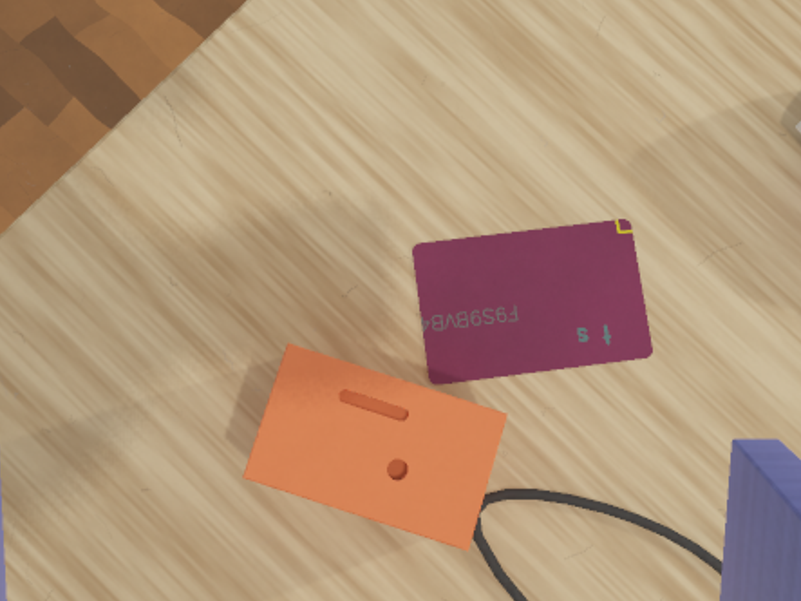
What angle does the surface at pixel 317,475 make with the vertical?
~90°

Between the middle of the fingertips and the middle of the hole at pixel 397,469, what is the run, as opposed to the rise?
~1.6 cm

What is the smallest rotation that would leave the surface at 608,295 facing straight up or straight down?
~0°

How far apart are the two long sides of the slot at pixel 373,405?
~0.4 cm

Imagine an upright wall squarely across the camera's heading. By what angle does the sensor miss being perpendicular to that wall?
~7°

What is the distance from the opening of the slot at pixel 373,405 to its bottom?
~0.3 cm

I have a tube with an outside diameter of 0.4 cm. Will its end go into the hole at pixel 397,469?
Yes

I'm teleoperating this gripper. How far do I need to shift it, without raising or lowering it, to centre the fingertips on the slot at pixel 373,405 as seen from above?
~1.6 cm

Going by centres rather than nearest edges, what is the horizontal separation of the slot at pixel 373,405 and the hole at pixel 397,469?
~2.1 cm

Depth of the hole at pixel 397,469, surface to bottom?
~0.6 cm

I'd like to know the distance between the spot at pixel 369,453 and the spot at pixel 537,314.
~10.1 cm

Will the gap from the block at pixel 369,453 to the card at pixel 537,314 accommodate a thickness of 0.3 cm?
Yes

